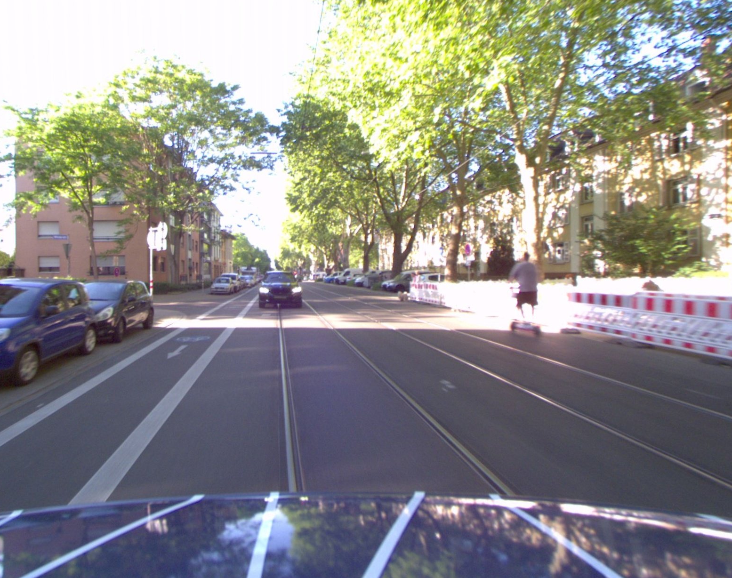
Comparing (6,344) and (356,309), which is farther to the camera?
(356,309)

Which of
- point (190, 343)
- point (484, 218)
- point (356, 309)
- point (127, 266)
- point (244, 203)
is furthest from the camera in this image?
point (484, 218)

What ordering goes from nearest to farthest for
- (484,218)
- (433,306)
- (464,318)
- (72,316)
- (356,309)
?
(72,316) < (464,318) < (356,309) < (433,306) < (484,218)

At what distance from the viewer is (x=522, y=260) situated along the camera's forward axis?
143ft

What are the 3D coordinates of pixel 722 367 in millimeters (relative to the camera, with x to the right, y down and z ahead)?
(5613, 1265, 8510)

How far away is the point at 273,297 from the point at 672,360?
13148 mm

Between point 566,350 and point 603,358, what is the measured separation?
32.9 inches

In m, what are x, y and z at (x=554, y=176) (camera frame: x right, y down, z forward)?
(14.61, -9.23, 39.01)

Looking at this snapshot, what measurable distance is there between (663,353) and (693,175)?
2297cm

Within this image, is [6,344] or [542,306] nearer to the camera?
[6,344]

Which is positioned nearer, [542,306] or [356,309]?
[542,306]

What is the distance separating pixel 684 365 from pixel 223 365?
848 cm

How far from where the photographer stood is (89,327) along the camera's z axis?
7546mm

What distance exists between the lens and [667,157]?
29167mm

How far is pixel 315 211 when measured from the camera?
50.8m

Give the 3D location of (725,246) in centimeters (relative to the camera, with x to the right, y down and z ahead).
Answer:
(1707, -218, 2552)

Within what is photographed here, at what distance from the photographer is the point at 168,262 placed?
3816cm

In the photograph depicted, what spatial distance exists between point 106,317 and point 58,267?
97.5ft

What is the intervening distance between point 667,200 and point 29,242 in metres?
44.2

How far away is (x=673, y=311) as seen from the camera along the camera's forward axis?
9289mm

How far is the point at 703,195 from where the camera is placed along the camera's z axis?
2720 centimetres

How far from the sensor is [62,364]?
721 cm

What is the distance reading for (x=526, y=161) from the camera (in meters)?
19.8
